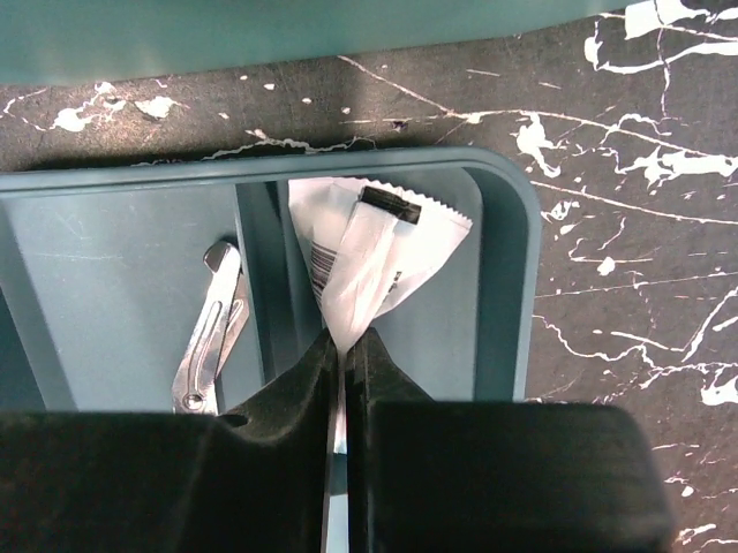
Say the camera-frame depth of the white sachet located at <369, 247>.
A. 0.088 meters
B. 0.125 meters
B
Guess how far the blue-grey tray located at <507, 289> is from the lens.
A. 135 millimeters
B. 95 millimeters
A
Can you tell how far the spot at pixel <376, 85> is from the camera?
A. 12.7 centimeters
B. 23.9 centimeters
A
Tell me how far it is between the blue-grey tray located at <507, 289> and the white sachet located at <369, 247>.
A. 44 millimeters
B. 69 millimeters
A
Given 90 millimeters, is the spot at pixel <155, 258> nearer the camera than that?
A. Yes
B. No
B
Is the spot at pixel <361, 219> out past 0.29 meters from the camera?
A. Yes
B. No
B
